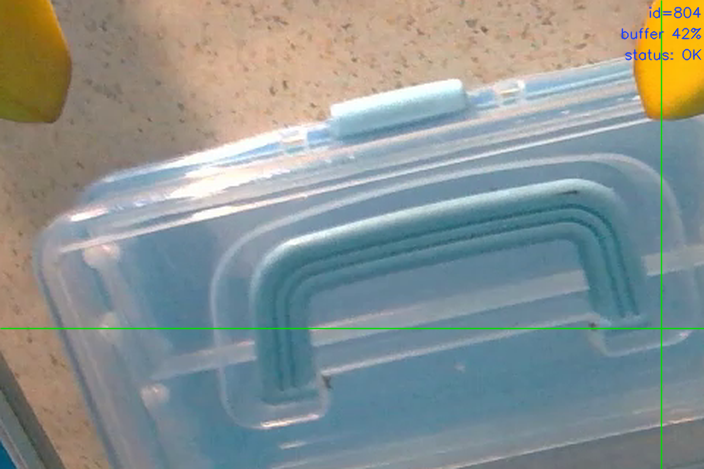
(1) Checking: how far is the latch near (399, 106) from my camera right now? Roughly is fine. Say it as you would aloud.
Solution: two hundred four millimetres
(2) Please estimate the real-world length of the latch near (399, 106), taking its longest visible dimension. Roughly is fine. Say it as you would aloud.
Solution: forty-nine millimetres
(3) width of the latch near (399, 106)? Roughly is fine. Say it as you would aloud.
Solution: thirteen millimetres
